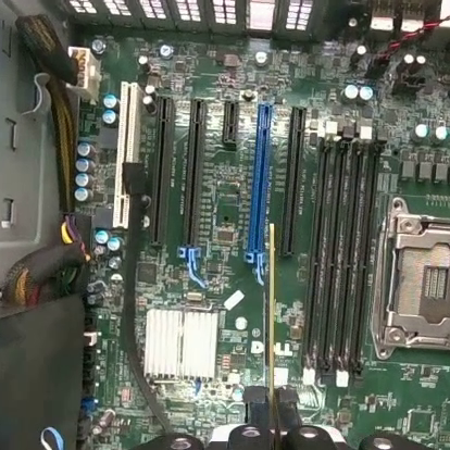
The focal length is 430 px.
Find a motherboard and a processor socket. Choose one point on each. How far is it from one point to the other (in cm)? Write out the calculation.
Motherboard: pixel (408, 307), depth ≈ 27.1 cm
Processor socket: pixel (437, 261), depth ≈ 26.9 cm
Offset in the image plane ≈ 3.4 cm
Depth offset = 27.1 - 26.9 = 0.2 cm
Total distance = √(offset in the image plane² + depth offset²) = √(3.4² + 0.2²) = 3.4 cm
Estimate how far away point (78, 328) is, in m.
0.243
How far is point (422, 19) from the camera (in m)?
0.247
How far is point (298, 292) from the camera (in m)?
0.273
